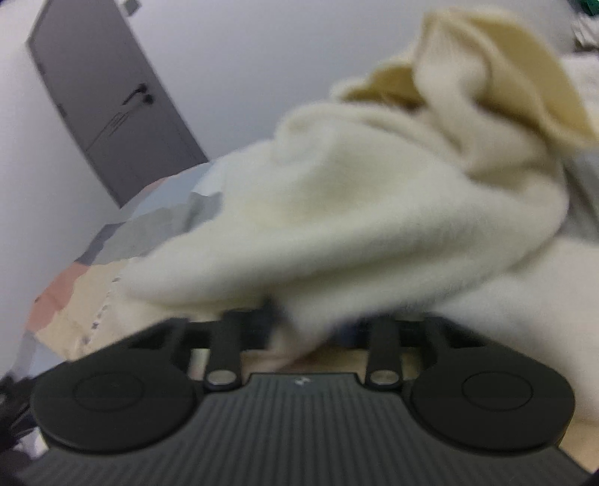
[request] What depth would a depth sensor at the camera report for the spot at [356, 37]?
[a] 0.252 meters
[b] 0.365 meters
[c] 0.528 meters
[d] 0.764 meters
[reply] [d] 0.764 meters
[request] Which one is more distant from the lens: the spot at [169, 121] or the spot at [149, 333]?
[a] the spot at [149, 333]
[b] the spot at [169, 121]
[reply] [b] the spot at [169, 121]
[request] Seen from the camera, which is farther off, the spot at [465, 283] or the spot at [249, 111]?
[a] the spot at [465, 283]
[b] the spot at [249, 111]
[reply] [b] the spot at [249, 111]
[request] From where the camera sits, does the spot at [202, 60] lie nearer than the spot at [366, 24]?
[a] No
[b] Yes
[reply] [a] No
